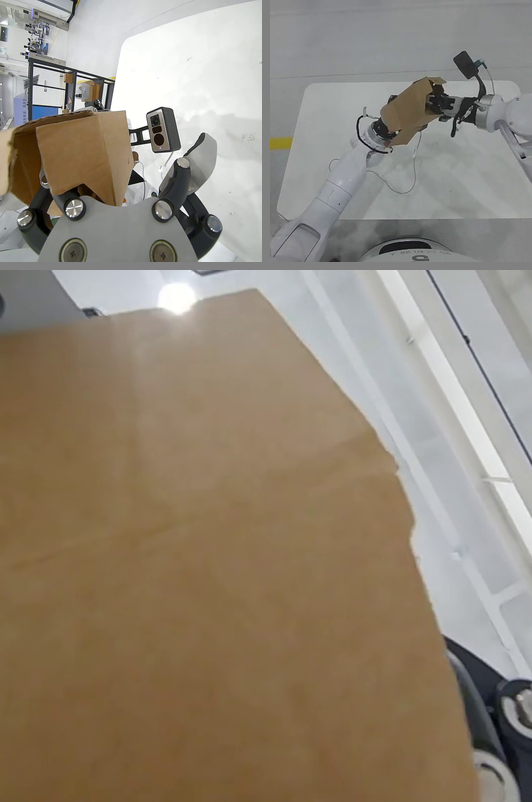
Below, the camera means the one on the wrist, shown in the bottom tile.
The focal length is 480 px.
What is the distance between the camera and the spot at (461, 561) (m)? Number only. 4.538
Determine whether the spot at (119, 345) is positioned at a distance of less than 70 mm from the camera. No
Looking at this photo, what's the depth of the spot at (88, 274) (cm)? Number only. 459.3
